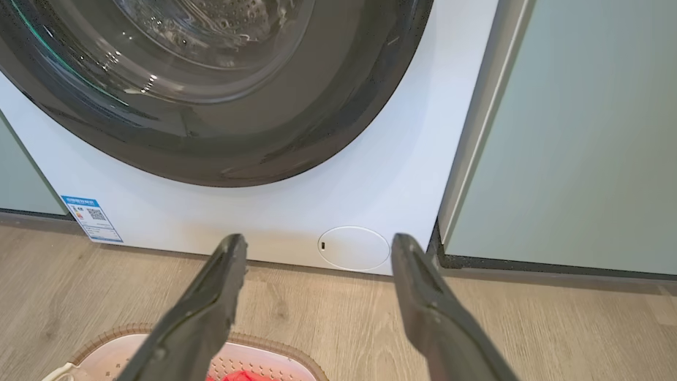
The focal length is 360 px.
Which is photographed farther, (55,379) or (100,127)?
(100,127)

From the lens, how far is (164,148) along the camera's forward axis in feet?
1.42

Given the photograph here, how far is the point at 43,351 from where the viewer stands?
1.711 ft

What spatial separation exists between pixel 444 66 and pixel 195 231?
1.483 ft

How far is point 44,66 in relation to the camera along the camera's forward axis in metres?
0.38

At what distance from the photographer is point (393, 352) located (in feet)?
1.80

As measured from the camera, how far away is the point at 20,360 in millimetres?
510

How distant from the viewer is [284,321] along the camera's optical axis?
1.894 feet

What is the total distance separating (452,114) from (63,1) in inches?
17.27

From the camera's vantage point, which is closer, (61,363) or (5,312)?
(61,363)

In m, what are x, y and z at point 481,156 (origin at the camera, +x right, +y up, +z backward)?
(0.172, 0.042, -0.448)

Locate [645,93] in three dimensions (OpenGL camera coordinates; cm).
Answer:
(31.8, 10.1, -38.3)

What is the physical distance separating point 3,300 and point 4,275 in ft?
0.21

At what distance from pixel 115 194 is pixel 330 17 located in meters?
0.44

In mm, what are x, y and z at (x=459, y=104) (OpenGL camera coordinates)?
(128, 92, -391)

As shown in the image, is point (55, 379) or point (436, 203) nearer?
point (55, 379)

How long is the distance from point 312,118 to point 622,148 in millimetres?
359

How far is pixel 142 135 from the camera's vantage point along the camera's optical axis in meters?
0.43

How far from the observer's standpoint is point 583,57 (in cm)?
36.2

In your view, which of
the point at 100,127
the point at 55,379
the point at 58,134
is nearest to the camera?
the point at 55,379

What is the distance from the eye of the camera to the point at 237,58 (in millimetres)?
388

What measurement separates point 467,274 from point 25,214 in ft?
2.78

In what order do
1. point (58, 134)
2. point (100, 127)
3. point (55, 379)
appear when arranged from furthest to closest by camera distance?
point (58, 134) → point (100, 127) → point (55, 379)
